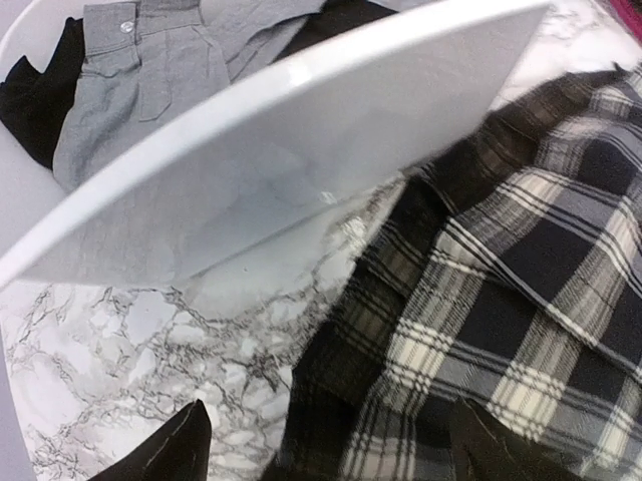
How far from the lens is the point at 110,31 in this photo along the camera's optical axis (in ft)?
0.689

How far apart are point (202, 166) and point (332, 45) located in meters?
0.056

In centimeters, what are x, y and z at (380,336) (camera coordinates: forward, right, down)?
(22.3, 3.6, 6.1)

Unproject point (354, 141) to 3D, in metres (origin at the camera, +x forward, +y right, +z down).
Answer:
(0.152, 0.013, -0.049)

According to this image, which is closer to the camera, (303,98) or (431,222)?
(303,98)

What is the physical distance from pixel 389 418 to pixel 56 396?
0.333 meters

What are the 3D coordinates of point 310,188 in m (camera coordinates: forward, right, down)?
(0.188, -0.009, -0.033)

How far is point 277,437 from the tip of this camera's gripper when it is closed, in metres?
0.158

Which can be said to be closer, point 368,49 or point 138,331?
point 368,49

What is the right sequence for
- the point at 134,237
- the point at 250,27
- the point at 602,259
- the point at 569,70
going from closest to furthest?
the point at 134,237
the point at 602,259
the point at 250,27
the point at 569,70

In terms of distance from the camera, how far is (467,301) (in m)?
0.201

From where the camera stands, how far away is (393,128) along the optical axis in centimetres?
15.9

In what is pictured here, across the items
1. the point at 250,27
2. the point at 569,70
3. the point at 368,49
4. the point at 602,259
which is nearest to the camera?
the point at 368,49

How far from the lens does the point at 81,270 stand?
129 millimetres

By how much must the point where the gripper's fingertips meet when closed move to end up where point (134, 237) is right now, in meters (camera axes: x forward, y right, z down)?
(0.036, -0.083, -0.057)

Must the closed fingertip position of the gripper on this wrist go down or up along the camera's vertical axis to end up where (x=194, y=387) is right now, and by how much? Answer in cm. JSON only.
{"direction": "down", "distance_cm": 5.7}

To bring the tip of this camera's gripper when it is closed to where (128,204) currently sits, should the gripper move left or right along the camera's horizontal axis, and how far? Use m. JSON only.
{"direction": "left", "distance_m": 0.067}

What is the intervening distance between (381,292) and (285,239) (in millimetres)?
81

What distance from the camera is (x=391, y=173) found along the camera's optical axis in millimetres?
239

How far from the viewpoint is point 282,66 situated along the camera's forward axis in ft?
0.286

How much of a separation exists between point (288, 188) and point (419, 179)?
0.399ft

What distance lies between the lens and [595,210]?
0.163 m

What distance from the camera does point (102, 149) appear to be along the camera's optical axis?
0.196 metres

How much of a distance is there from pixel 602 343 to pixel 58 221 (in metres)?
0.260

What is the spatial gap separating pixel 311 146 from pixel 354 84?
3.8 cm

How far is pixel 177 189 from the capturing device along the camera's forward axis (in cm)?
11.0

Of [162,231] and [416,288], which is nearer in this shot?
[162,231]
